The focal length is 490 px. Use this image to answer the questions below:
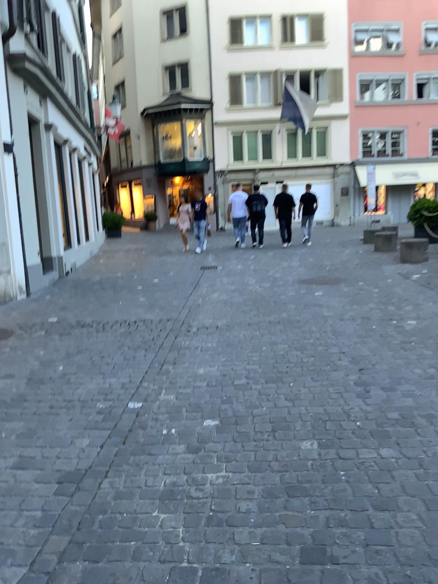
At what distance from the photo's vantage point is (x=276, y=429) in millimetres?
2635

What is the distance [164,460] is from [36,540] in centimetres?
69

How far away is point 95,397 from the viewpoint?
3.25 m

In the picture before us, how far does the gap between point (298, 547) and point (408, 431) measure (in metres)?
1.06

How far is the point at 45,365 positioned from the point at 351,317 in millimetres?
2898

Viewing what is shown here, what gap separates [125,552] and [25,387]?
2.01 metres

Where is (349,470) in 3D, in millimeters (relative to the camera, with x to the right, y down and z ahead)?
(588, 828, 2184)

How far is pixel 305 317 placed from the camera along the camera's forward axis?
497 cm

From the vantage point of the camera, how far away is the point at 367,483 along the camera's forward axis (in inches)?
81.5

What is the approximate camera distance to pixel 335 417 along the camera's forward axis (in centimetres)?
272

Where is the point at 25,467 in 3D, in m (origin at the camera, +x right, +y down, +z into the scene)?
(-0.96, 0.90, 2.41)

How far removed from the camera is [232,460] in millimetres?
2334

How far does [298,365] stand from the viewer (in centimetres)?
363

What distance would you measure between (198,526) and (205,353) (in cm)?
224

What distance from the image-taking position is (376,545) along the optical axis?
5.58ft

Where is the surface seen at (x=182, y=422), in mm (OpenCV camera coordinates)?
(-206, 790, 2814)

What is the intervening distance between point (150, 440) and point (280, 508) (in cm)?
92

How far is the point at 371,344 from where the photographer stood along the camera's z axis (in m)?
4.02
